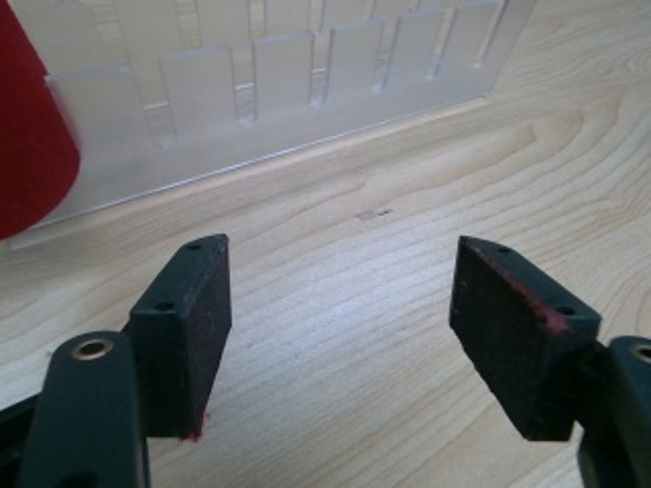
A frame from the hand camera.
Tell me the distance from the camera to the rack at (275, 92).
19.7 cm.
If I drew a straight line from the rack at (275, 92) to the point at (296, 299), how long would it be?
9.3 cm.
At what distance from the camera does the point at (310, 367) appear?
16.4 cm.
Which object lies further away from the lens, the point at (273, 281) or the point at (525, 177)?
The point at (525, 177).
